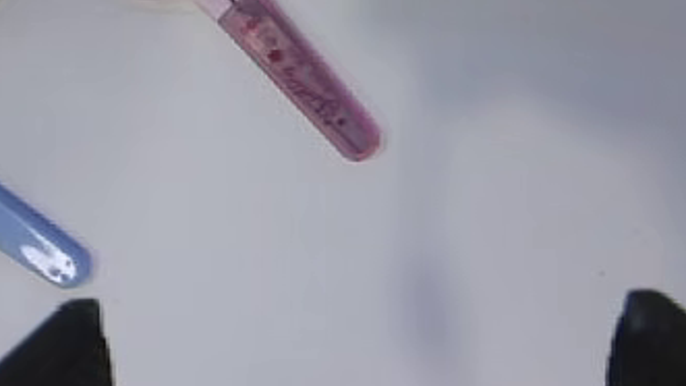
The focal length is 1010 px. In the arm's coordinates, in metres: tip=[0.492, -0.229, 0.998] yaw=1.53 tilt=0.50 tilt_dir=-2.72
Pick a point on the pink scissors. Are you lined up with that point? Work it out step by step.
Pink scissors: pixel (245, 5)
Going straight down, the gripper lands at: (495, 199)
Offset right in the image ≈ -0.085 m
Offset up in the image ≈ 0.066 m
Image right, in the arm's axes = (cos(yaw), sin(yaw)) = (cos(1.53), sin(1.53)) = (0.041, 0.999)
Image up, in the arm's axes = (-sin(yaw), cos(yaw)) = (-0.999, 0.041)
Move = offset right × image right + offset up × image up = -0.085 × (0.041, 0.999) + 0.066 × (-0.999, 0.041) = (-0.069, -0.082) m
Target = tip + move = (0.492, -0.229) + (-0.069, -0.082) = (0.423, -0.311) m
Distance to move = √((-0.069)² + (-0.082)²) = 0.107 m
Lined up (within 0.02 m)? 0.107 ≥ 0.02, so no
